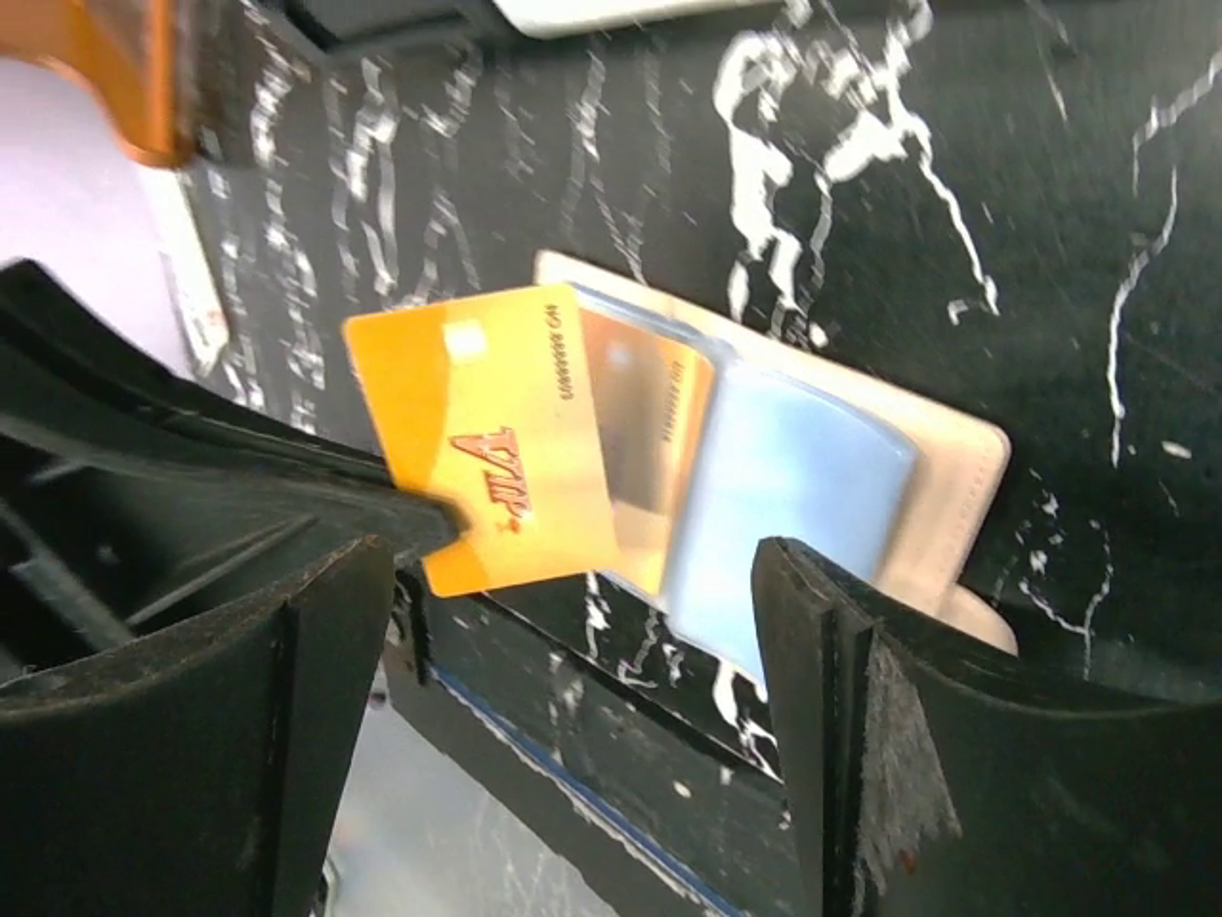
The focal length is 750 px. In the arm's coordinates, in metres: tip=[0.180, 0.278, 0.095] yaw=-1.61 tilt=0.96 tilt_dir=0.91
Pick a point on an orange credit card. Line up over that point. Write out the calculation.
Orange credit card: at (478, 383)
Where the gripper would land: (787, 463)
Gap right in the image ≈ -0.048 m
Gap up in the image ≈ 0.022 m
Image right, in the arm's axes = (cos(yaw), sin(yaw)) = (cos(-1.61), sin(-1.61)) = (-0.039, -0.999)
Image up, in the arm's axes = (-sin(yaw), cos(yaw)) = (0.999, -0.039)
Move = gap right * image right + gap up * image up = -0.048 * (-0.039, -0.999) + 0.022 * (0.999, -0.039) = (0.024, 0.047) m
Target = tip + move = (0.180, 0.278) + (0.024, 0.047) = (0.204, 0.325) m
Distance to move = sqrt(0.024^2 + 0.047^2) = 0.053 m
Lined up before moving (within 0.02 m)? 0.053 >= 0.02, so no
